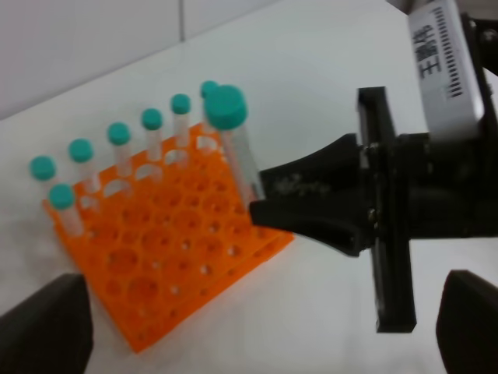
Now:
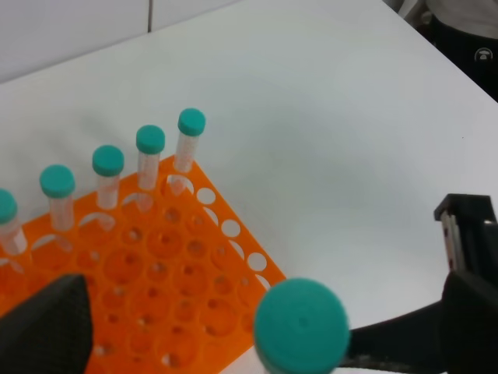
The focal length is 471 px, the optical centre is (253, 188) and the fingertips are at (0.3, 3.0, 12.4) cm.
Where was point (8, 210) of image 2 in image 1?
[86, 151]
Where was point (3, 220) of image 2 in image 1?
[83, 158]
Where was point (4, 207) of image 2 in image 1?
[83, 149]
